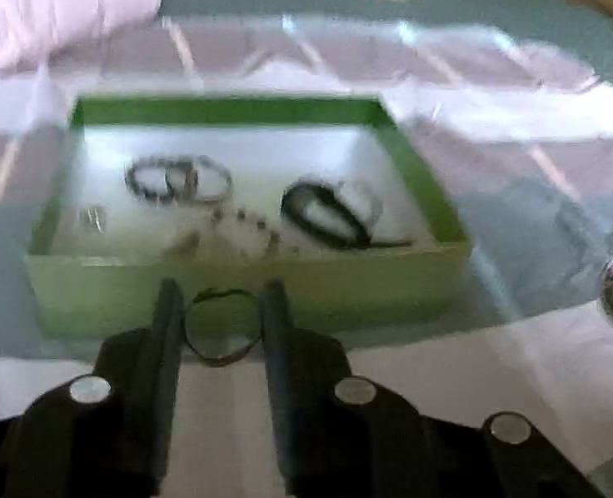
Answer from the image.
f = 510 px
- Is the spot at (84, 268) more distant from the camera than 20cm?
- yes
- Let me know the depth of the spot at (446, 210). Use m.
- 0.353m, roughly.
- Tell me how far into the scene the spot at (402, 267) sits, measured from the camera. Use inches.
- The spot at (402, 267) sits about 12.4in away.
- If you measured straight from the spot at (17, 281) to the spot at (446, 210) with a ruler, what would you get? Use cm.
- approx 30.8cm
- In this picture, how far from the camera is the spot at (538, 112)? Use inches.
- The camera is 25.9in from the spot at (538, 112).
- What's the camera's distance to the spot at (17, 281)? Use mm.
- Its depth is about 323mm.
